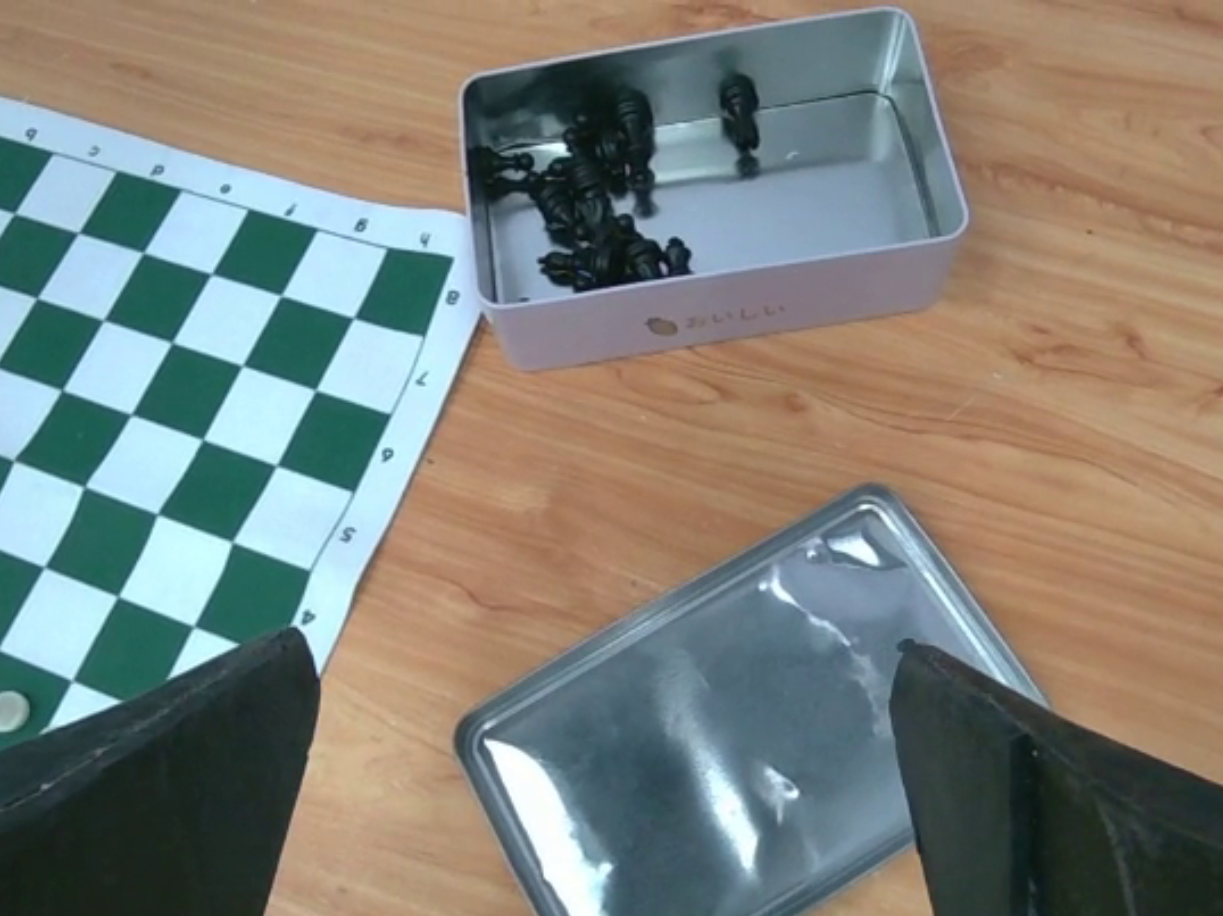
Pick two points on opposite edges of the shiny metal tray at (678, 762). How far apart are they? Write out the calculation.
Real size: about 19.6 cm
Edge pixels: (519, 883), (976, 605)
Apparent size = sqrt((976 - 519)^2 + (883 - 605)^2) = 535 px
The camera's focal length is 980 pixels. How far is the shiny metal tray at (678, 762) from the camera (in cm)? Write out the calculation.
Depth = focal length * real size / apparent size = 980 * 19.6 / 535 = 35.9 cm
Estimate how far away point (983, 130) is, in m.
0.43
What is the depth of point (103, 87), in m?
0.48
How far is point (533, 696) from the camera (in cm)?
36.7
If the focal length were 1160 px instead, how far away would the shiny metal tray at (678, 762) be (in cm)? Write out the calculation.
Depth = focal length * real size / apparent size = 1160 * 19.6 / 535 = 42.5 cm
